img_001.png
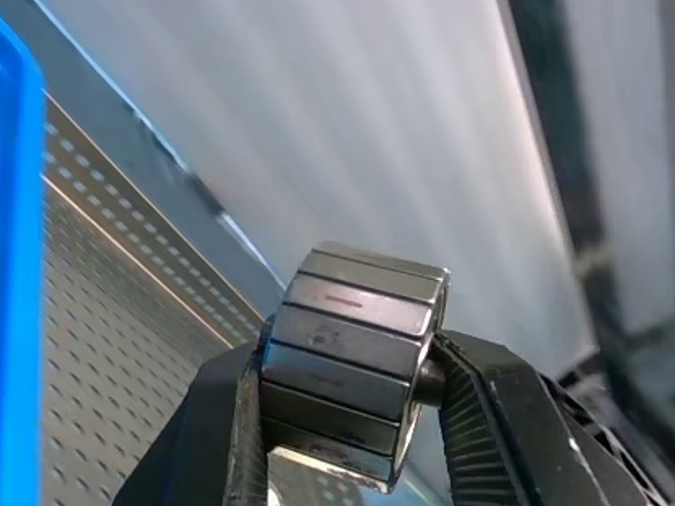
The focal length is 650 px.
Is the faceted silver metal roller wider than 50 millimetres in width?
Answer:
Nope.
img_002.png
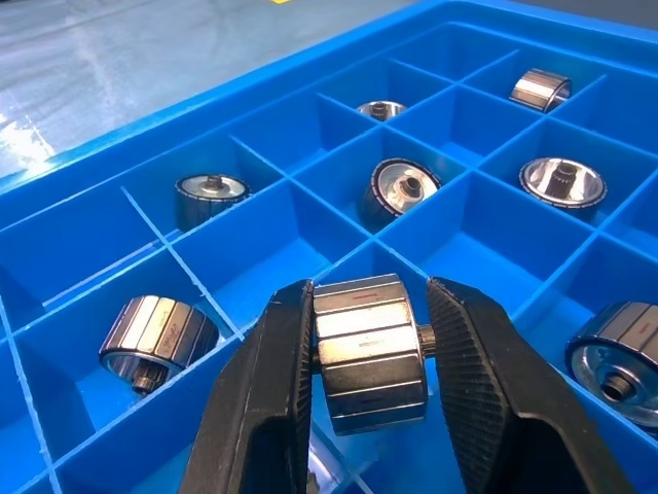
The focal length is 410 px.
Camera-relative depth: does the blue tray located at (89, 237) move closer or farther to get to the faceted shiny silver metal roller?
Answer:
closer
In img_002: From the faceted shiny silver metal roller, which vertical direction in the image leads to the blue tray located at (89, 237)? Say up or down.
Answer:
up
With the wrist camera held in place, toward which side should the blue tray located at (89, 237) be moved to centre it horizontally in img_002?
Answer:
right
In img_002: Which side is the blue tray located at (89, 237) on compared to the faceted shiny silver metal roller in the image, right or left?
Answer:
left
